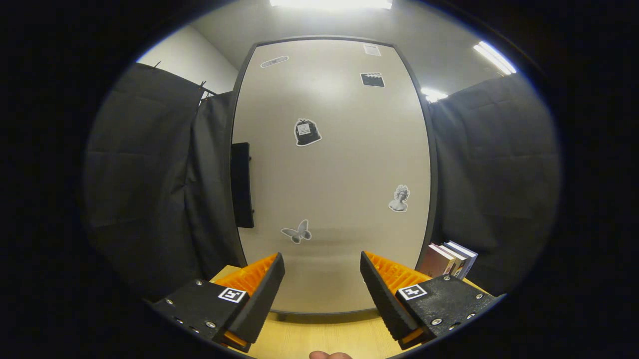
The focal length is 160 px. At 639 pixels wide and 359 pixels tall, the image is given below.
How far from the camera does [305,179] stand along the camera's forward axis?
0.258 metres

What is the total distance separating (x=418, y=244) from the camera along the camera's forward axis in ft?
0.895

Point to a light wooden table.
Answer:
(319, 334)

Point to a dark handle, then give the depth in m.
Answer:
(242,184), 0.234 m

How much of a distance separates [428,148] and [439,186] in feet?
2.490

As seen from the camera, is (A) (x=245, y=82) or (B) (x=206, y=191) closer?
(A) (x=245, y=82)

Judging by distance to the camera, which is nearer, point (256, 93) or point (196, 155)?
point (256, 93)

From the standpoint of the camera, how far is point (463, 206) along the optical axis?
2.203ft

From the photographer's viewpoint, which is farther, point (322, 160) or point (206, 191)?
point (206, 191)

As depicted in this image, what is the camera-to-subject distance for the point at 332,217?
26.4 centimetres

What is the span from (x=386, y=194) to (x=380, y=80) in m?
0.253

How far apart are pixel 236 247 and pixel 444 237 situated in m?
1.041

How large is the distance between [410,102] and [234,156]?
0.338m

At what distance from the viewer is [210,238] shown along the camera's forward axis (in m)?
0.902

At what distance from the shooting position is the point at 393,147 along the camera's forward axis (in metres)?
0.255

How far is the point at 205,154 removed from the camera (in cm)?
96.3

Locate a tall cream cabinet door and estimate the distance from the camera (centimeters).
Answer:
(344,164), 25.7 centimeters

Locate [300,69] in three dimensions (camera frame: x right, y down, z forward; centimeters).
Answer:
(-4.6, -26.3, 23.8)

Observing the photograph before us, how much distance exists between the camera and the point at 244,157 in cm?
23.2

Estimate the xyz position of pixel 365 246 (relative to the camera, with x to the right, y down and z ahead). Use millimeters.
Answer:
(76, 126, 271)
